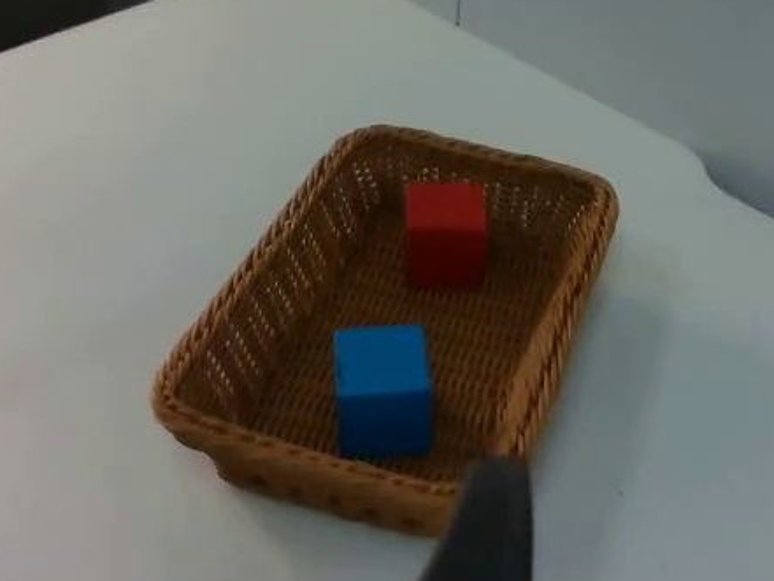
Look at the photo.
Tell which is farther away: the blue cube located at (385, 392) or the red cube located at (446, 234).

red cube

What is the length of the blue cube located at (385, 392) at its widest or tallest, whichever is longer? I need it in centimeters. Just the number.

6.9

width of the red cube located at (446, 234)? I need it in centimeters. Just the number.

4.9

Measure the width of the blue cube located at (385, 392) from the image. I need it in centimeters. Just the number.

4.8

